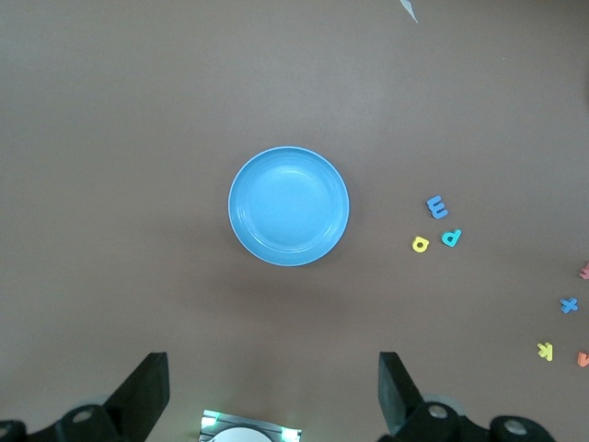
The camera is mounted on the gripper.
Work out how far pixel <496, 187> is from the camera's viewpoint. Report lengths in mm. -> ~593 mm
How far off is pixel <27, 145> from whoever took this picture, in mm? -> ~597 mm
What's the distance to pixel <484, 397> from the camera position, in mm? -> ~669 mm
How distant is pixel <484, 397> from pixel <97, 354>, in mm? -> ~739 mm
the camera and pixel <399, 404> more than 300 mm apart? Answer yes or no. -> no
Tell me if pixel <97, 354> is nearer to the camera than 910 mm. Answer yes or no. -> yes
